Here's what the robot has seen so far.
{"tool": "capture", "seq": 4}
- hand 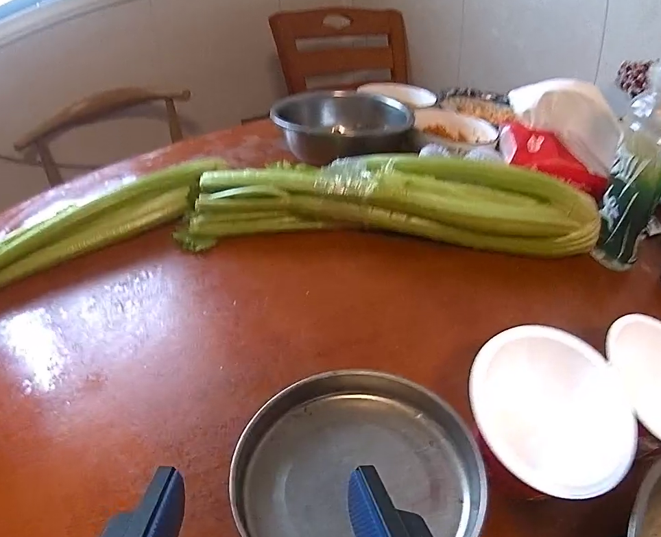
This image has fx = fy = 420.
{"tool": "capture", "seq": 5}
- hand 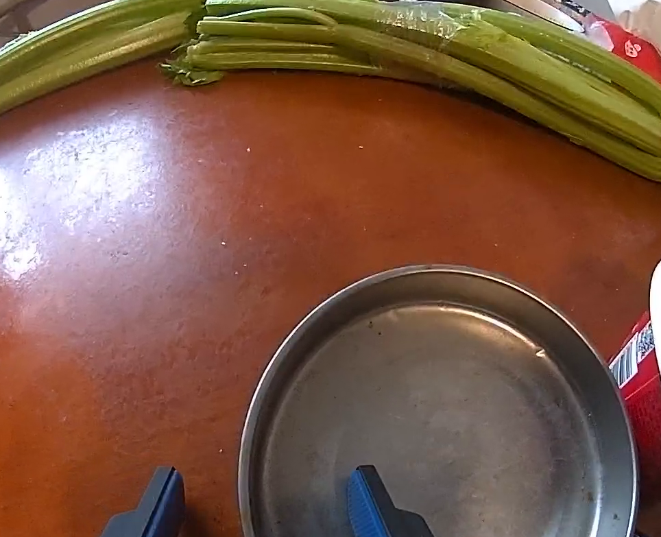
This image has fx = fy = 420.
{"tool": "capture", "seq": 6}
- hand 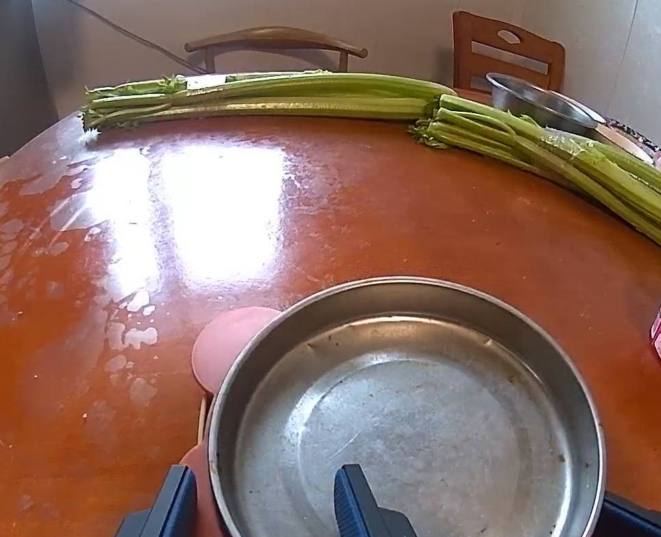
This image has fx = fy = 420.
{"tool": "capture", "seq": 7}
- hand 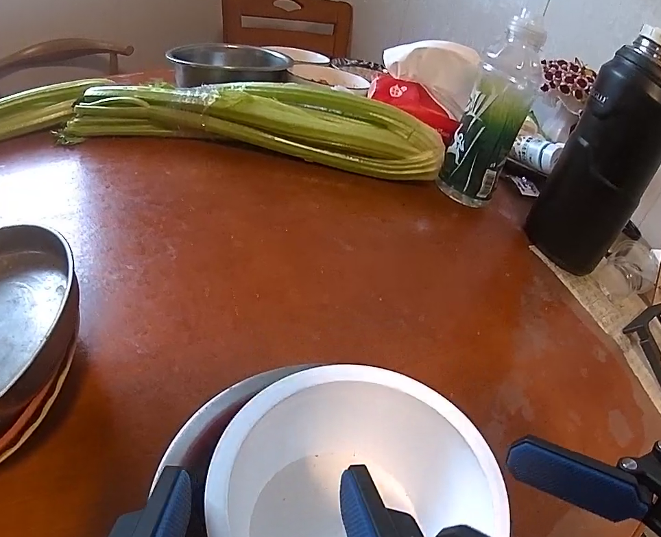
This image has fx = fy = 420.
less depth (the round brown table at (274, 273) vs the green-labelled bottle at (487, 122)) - The round brown table
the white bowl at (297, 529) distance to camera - 12.0 cm
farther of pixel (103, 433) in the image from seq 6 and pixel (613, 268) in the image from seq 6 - Pixel (613, 268) in the image from seq 6
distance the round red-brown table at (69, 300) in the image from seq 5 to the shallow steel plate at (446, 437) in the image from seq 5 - 15.1 cm
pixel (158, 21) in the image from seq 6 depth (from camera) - 98.6 cm
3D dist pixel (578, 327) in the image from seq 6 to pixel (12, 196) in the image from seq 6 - 45.7 cm
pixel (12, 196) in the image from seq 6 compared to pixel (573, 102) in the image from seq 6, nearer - Pixel (12, 196) in the image from seq 6
